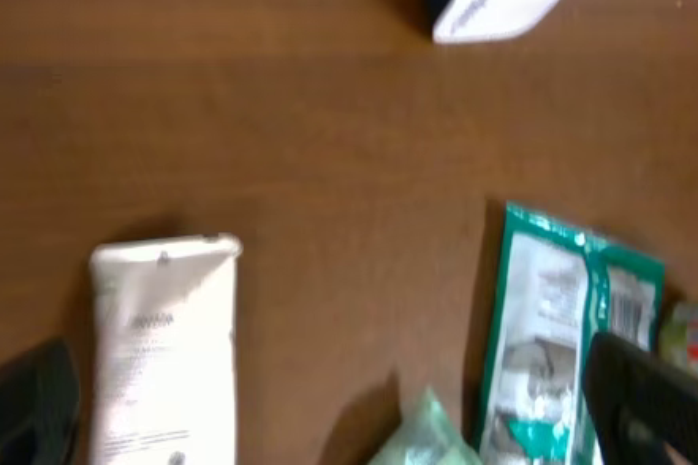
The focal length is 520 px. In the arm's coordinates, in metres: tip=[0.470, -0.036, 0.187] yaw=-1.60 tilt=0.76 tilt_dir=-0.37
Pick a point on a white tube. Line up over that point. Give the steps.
White tube: pixel (165, 416)
Where the gripper would land: (224, 331)
Error right in the picture ≈ -0.025 m
Error up in the picture ≈ -0.038 m
Picture right, in the arm's axes = (cos(yaw), sin(yaw)) = (cos(-1.60), sin(-1.60)) = (-0.029, -1.000)
Picture up, in the arm's axes = (-sin(yaw), cos(yaw)) = (1.000, -0.029)
Move = error right × picture right + error up × picture up = -0.025 × (-0.029, -1.000) + (-0.038) × (1.000, -0.029) = (-0.037, 0.026) m
Goal = tip + move = (0.470, -0.036) + (-0.037, 0.026) = (0.433, -0.010) m
Distance to move = √((-0.037)² + 0.026²) = 0.045 m
Lined up before the move (within 0.02 m)? 0.045 ≥ 0.02, so no
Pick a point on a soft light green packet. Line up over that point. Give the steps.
Soft light green packet: pixel (424, 442)
Where the gripper would land: (224, 331)
Error right in the picture ≈ 0.113 m
Error up in the picture ≈ -0.059 m
Picture right, in the arm's axes = (cos(yaw), sin(yaw)) = (cos(-1.60), sin(-1.60)) = (-0.029, -1.000)
Picture up, in the arm's axes = (-sin(yaw), cos(yaw)) = (1.000, -0.029)
Move = error right × picture right + error up × picture up = 0.113 × (-0.029, -1.000) + (-0.059) × (1.000, -0.029) = (-0.062, -0.111) m
Goal = tip + move = (0.470, -0.036) + (-0.062, -0.111) = (0.408, -0.147) m
Distance to move = √((-0.062)² + (-0.111)²) = 0.127 m
Lined up before the move (within 0.02 m)? 0.127 ≥ 0.02, so no
